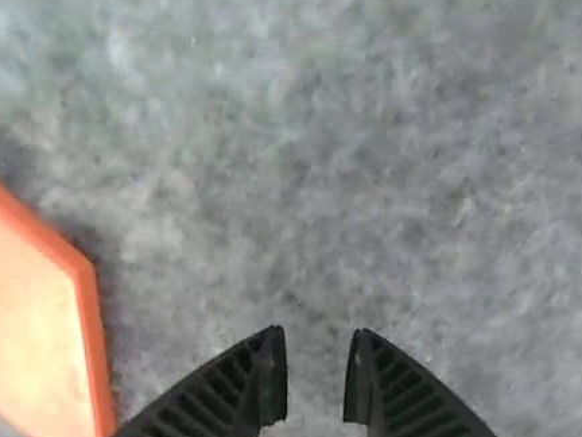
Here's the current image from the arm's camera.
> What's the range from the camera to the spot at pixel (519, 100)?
Close to 11.5 cm.
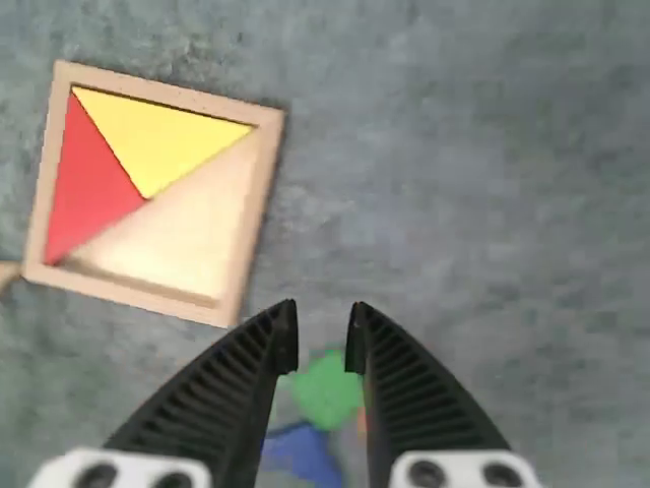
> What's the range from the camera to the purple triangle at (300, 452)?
Close to 27.6 cm.
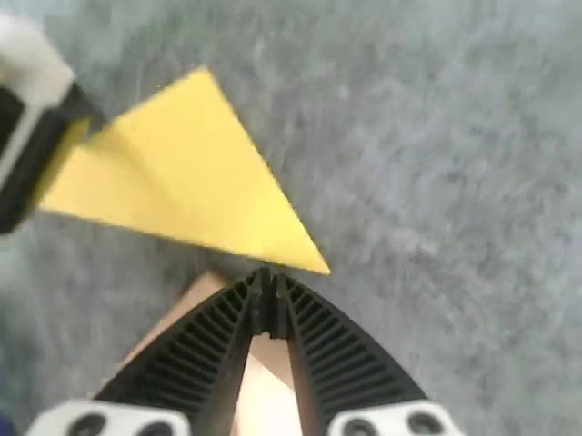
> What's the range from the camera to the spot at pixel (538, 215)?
Close to 12.7 cm.
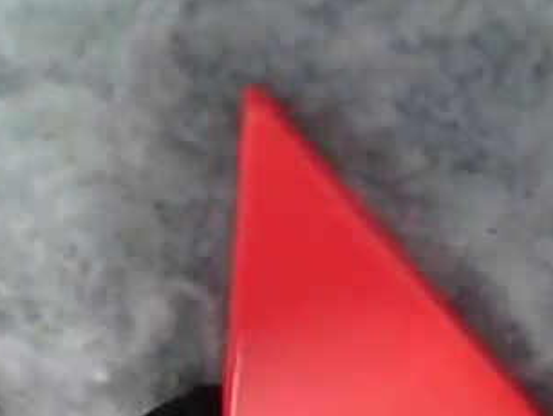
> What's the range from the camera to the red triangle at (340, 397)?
Close to 10.1 cm.
